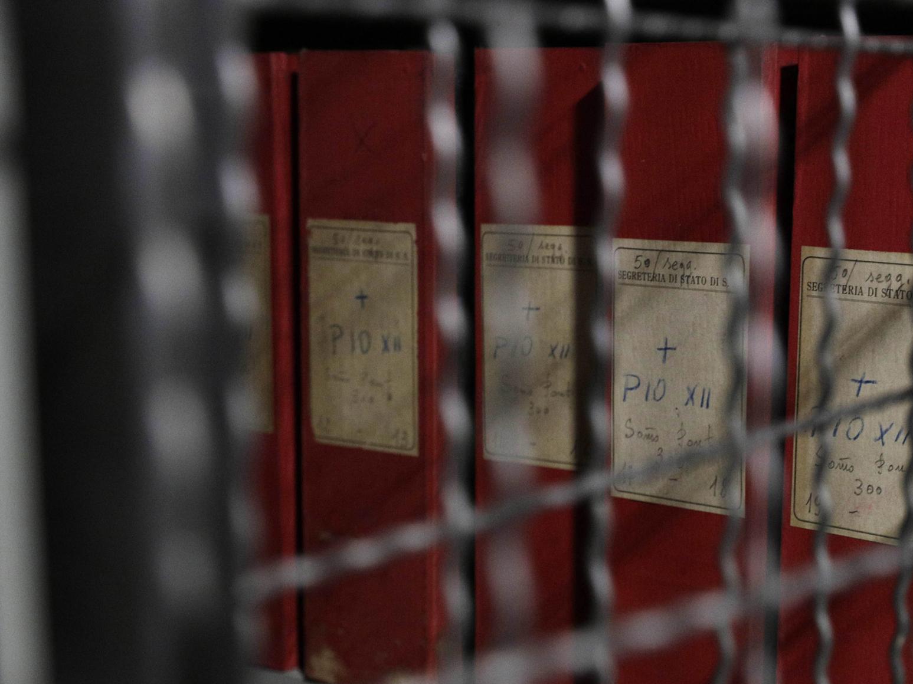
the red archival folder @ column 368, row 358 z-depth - 101.2 cm
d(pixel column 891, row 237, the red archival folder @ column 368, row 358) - 30.2 cm
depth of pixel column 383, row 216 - 100.5 cm
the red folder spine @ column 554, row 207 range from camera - 96.2 cm
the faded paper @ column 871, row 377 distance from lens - 88.9 cm
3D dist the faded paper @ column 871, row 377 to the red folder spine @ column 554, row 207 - 19.4 cm
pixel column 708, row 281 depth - 90.8 cm
